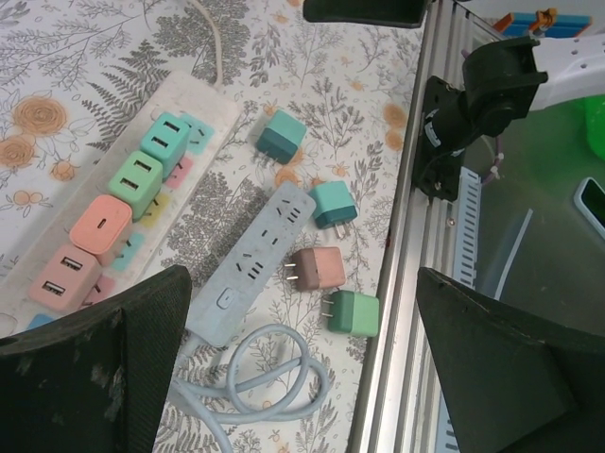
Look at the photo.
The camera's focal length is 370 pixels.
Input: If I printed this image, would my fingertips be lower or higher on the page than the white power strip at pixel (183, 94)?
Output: Lower.
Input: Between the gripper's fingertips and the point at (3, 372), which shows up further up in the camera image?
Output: The gripper's fingertips.
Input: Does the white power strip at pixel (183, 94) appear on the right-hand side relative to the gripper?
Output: No.
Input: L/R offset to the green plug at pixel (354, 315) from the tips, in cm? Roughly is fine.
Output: 5 to the right
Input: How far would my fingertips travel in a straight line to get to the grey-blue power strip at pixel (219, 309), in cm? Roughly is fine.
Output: 19
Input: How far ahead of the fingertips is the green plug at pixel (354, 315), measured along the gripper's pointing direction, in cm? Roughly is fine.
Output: 9
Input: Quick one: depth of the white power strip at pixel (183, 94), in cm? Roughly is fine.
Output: 36
